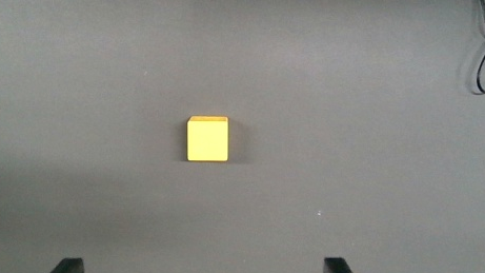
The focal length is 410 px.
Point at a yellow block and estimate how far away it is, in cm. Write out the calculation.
Pixel: (206, 131)
Endpoints: (207, 116), (207, 160)
Apparent size = 160 − 116 = 44 px
Physical size ≈ 5.6 cm
Depth = focal length × physical size / apparent size = 410 × 5.6 / 44 = 52.2 cm
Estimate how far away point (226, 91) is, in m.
0.550
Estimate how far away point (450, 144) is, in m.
0.561
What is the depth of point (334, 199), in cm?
57.1
